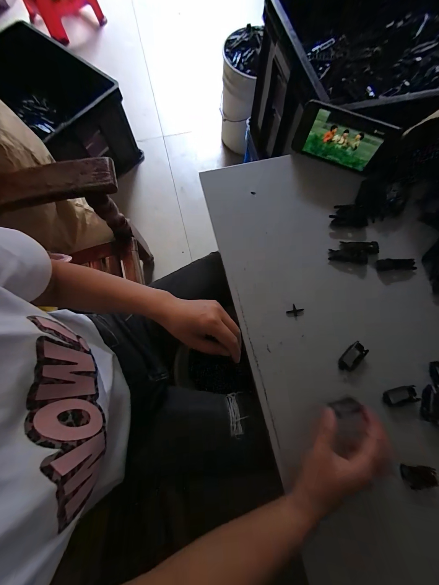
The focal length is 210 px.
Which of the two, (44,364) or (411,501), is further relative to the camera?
(411,501)

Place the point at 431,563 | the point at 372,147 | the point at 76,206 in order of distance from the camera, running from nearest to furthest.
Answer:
the point at 431,563
the point at 372,147
the point at 76,206

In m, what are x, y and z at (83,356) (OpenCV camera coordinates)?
(-0.157, 0.074, 0.247)

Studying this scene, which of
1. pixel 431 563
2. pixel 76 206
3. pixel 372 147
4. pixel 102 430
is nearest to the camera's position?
pixel 102 430

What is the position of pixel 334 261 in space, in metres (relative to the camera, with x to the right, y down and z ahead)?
(0.203, -0.054, 0.378)

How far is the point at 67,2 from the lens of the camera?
1372mm

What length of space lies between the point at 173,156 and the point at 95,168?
2.816 ft

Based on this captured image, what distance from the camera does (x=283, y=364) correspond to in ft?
1.09

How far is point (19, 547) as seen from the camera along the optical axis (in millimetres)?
148

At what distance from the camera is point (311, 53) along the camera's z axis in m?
0.50

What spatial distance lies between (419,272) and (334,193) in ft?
0.67

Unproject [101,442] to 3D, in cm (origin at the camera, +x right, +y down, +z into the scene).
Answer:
(-13.0, 16.6, 23.7)

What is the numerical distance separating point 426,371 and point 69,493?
0.48m

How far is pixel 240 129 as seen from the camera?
1021 mm

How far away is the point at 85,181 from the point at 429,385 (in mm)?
723

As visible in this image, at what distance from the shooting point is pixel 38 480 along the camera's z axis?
16.9 cm

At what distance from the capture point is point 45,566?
0.16m

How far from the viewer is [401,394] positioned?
323mm

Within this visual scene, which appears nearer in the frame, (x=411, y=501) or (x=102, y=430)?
(x=102, y=430)

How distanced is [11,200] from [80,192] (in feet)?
0.46

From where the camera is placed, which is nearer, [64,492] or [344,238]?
[64,492]

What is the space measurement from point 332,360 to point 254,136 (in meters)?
0.80

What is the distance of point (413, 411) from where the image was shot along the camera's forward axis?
1.040 feet
